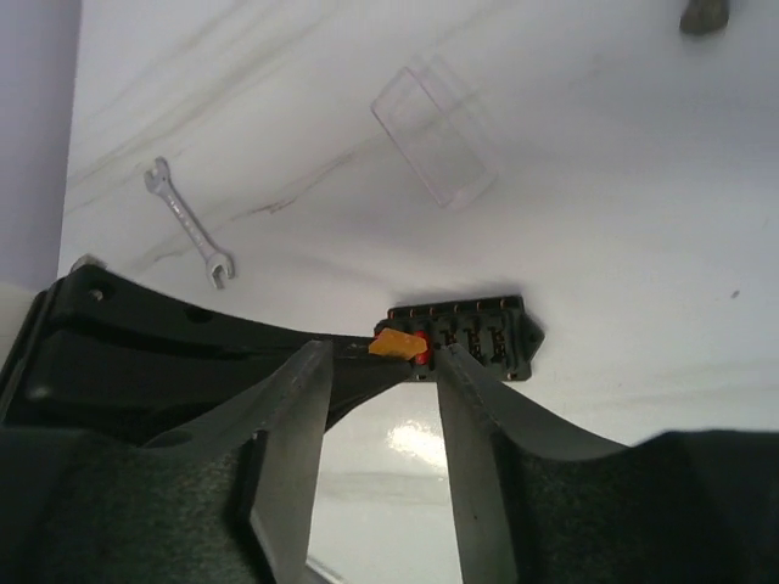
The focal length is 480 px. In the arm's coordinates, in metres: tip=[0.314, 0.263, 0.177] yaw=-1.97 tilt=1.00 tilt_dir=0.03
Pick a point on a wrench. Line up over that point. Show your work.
Wrench: pixel (220, 268)
Where the gripper would land: (533, 323)
Gap right in the picture ≈ -0.293 m
Gap up in the picture ≈ 0.042 m
Picture right, in the arm's axes = (cos(yaw), sin(yaw)) = (cos(-1.97), sin(-1.97)) = (-0.389, -0.921)
Picture up, in the arm's axes = (-sin(yaw), cos(yaw)) = (0.921, -0.389)
Move = gap right * picture right + gap up * picture up = -0.293 * (-0.389, -0.921) + 0.042 * (0.921, -0.389) = (0.153, 0.254) m
New position = tip + move = (0.314, 0.263) + (0.153, 0.254) = (0.467, 0.517) m
Length of the move = sqrt(0.153^2 + 0.254^2) = 0.297 m
Already lined up (within 0.02 m)? 0.297 >= 0.02, so no
